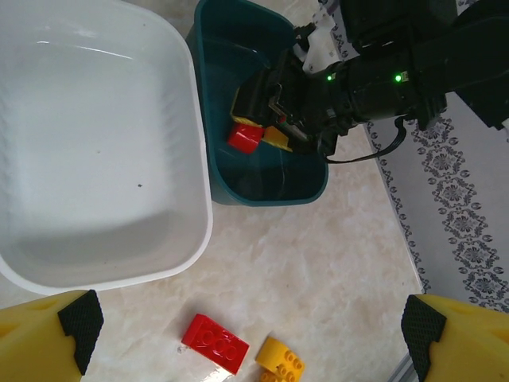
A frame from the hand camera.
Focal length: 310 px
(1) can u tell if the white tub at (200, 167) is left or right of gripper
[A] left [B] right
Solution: [A] left
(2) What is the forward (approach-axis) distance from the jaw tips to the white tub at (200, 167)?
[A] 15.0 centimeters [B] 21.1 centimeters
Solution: [B] 21.1 centimeters
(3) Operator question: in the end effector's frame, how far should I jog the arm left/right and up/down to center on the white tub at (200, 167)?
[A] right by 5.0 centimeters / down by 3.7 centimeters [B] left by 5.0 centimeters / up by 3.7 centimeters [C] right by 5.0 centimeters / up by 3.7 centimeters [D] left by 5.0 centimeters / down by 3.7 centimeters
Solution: [D] left by 5.0 centimeters / down by 3.7 centimeters
